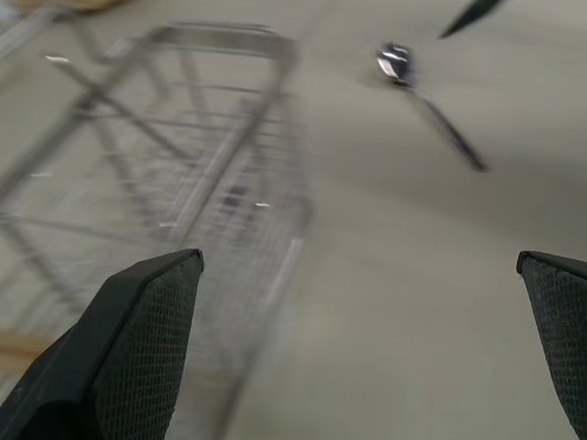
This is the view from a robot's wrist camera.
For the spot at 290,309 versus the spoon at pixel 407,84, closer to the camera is the spot at 290,309.
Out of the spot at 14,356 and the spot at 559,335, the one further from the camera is the spot at 14,356.
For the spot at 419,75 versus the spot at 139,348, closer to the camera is the spot at 139,348.
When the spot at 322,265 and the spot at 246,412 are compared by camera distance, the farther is the spot at 322,265.
